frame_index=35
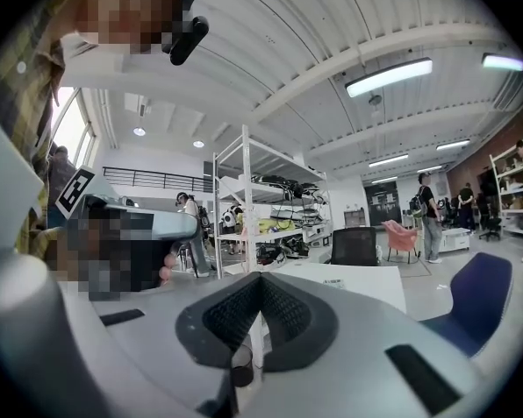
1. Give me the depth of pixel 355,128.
Around 2.20 metres.
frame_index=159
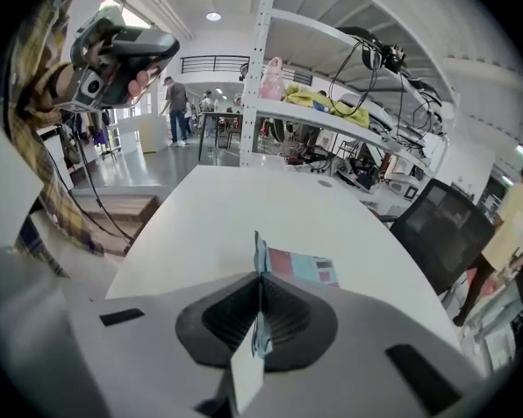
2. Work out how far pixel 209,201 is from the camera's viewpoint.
Around 0.31 metres.
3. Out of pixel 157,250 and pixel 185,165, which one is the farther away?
Pixel 185,165.
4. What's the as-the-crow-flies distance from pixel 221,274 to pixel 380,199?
Around 1.21 metres.
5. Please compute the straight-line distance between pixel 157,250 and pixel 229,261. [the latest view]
Around 0.13 metres.
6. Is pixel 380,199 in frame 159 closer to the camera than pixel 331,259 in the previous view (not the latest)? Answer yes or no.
Yes.
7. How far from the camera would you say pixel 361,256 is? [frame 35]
Around 1.12 metres.
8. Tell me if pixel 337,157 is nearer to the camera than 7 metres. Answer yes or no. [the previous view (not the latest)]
Yes.
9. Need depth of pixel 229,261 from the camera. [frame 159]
Around 0.19 metres.
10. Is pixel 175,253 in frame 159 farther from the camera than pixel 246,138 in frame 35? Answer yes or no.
No.
